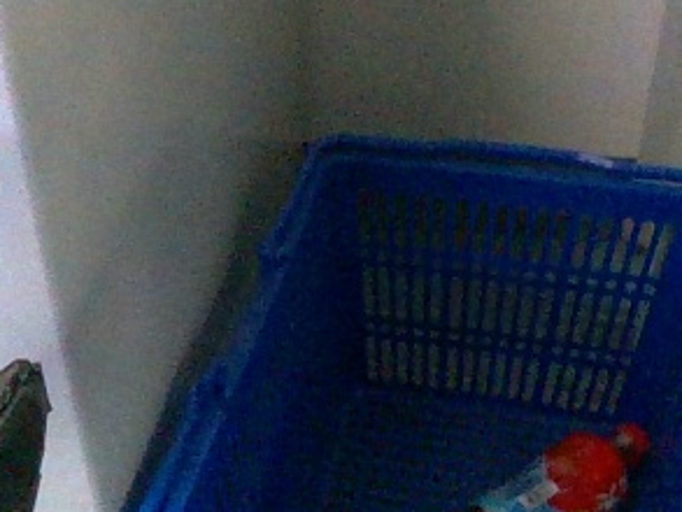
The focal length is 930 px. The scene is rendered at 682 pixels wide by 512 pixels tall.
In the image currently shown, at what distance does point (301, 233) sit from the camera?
622 millimetres

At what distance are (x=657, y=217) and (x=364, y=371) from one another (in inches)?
11.27

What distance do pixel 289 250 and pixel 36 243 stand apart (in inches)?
11.08

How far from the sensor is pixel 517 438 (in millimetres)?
782

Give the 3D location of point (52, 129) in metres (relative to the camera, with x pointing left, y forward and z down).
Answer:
(0.103, 0.329, -0.046)

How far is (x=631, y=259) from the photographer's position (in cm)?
69.9

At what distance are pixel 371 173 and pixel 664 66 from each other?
0.254 metres

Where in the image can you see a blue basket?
(527, 164)

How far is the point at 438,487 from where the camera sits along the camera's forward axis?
74.7cm

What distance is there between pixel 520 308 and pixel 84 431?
43.5cm

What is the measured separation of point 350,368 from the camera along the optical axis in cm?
79.8

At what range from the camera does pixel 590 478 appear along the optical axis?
0.683 metres

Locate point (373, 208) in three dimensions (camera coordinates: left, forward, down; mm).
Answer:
(-25, 721, -38)

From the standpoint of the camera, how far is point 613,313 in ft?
2.409

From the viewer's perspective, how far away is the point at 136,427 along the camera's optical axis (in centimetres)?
46.0
